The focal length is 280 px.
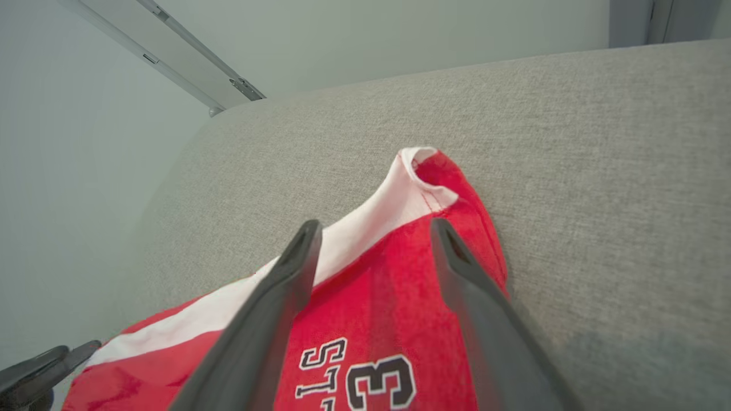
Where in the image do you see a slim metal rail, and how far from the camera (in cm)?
[200,47], 75.1 cm

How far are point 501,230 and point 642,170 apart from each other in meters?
0.06

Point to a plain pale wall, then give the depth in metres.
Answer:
(400, 33), 0.477 metres

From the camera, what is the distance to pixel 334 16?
1.634 ft

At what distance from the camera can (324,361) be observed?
12.7 cm

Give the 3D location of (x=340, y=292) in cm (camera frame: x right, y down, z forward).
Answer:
(-1.2, 4.5, 14.1)

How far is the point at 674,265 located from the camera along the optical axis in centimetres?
8.6

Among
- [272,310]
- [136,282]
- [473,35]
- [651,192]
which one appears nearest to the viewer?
[272,310]

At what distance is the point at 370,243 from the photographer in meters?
0.14

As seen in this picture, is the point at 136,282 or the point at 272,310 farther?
the point at 136,282

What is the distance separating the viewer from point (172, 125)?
2.593 ft

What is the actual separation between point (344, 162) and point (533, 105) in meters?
0.12

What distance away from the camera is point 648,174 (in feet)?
0.34

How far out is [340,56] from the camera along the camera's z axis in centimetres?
57.7

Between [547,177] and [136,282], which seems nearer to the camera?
[547,177]

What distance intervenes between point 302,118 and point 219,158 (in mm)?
123

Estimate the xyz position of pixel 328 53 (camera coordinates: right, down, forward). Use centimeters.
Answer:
(-7.8, -31.3, 58.3)

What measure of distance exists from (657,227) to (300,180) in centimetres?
19.2

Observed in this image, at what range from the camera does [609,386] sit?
0.08 metres
